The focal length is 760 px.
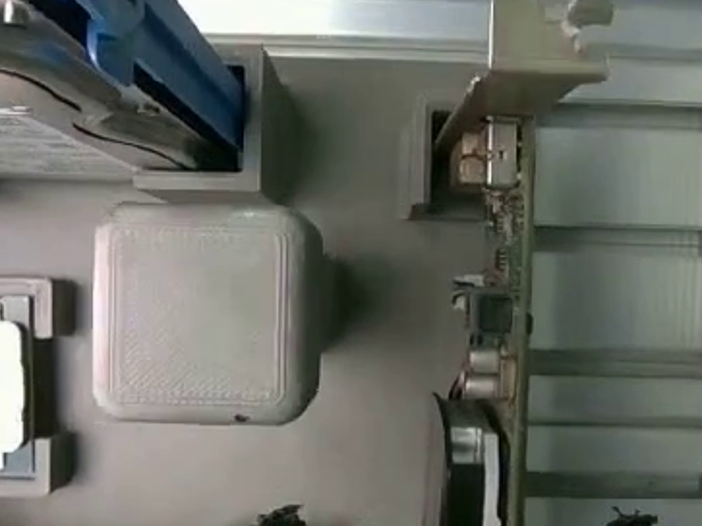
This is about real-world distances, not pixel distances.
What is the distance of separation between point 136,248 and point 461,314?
0.151 m

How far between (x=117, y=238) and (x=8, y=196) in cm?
16.3

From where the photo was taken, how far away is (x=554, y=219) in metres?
0.241

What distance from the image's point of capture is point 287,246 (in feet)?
0.327

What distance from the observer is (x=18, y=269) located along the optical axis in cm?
24.4

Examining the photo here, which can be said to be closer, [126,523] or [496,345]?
[496,345]

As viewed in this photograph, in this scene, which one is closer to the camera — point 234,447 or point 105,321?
point 105,321

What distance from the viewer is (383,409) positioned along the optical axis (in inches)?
9.39

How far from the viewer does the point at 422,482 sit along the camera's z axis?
237 millimetres

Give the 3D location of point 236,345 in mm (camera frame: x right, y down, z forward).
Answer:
(-15, 11, 99)

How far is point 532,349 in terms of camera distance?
24.1cm

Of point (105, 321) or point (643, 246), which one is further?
point (643, 246)

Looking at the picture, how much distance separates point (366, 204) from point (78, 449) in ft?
0.390

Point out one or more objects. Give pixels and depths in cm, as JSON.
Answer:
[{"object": "gpu", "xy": [478, 494], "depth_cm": 16.0}, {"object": "grey block", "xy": [205, 308], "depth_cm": 9.9}, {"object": "silvery bracket", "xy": [530, 51], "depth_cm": 11.8}]

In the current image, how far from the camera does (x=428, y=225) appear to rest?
9.42 inches

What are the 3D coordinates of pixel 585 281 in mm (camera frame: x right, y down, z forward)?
(75, 6, 240)

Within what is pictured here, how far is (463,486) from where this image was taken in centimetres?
16.1
